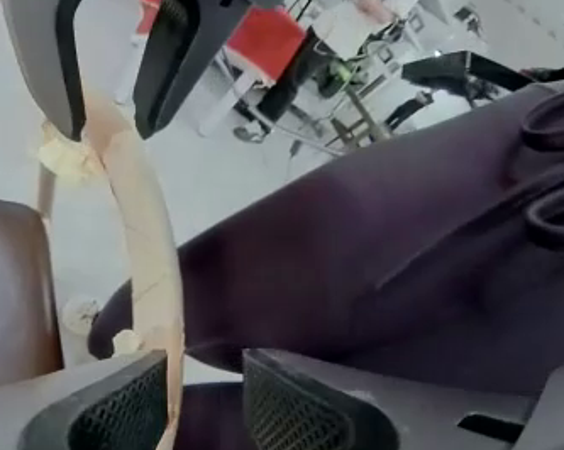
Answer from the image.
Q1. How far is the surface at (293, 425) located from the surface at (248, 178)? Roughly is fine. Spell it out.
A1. Fifty-six inches

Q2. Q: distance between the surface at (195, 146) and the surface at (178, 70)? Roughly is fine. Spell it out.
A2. Forty-seven inches

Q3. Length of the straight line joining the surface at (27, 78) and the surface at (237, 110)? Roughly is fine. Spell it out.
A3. Sixty-eight inches

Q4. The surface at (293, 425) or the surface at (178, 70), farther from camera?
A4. The surface at (178, 70)

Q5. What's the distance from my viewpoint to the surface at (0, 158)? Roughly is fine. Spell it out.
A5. Nineteen inches

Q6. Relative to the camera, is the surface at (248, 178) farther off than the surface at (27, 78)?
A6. Yes

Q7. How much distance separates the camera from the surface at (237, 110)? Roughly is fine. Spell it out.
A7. Sixty-five inches

